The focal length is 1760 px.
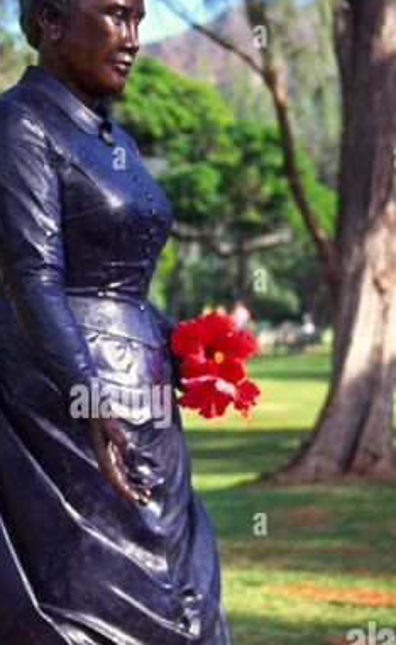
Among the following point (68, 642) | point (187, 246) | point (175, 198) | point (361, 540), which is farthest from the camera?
point (187, 246)

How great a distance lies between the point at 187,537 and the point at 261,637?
5.91 metres

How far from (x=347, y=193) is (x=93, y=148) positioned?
12567 mm

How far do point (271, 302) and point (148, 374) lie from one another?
6225 cm

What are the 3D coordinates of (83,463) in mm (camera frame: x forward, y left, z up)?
(3605, 234, -288)

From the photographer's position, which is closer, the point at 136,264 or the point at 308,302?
the point at 136,264

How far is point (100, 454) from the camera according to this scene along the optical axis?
3.54 meters

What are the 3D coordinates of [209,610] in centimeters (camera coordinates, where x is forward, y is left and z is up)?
(376, -2, -62)

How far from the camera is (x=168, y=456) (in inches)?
149

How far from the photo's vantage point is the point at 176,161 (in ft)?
144

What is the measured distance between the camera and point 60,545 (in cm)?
358

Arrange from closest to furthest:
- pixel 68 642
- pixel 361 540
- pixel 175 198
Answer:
pixel 68 642, pixel 361 540, pixel 175 198

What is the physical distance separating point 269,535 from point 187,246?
4480cm

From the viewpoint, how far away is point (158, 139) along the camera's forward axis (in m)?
43.8

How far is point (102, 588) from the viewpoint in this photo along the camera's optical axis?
11.7 feet

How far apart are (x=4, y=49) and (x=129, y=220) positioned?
3352 cm

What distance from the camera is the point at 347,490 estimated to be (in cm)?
1569

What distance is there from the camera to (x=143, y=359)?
3.79 metres

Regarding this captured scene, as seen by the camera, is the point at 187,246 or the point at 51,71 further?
the point at 187,246

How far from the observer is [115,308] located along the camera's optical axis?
3.78 metres

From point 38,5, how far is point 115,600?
1.29m

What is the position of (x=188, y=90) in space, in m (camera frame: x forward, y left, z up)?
(45.15, 0.25, 5.85)

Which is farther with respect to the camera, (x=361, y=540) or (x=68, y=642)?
(x=361, y=540)
